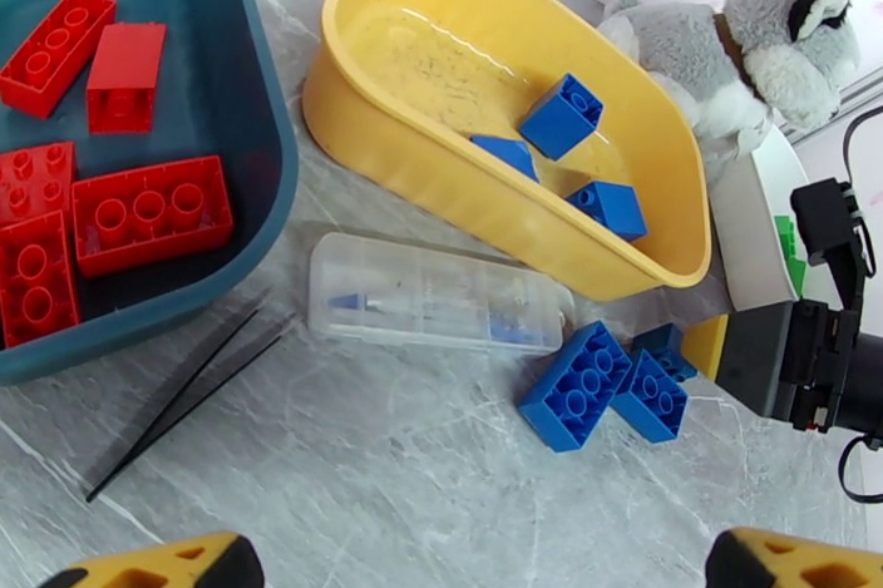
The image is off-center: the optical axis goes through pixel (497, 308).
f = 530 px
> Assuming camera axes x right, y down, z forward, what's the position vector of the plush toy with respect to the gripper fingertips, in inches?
(6.8, -8.9, 8.3)
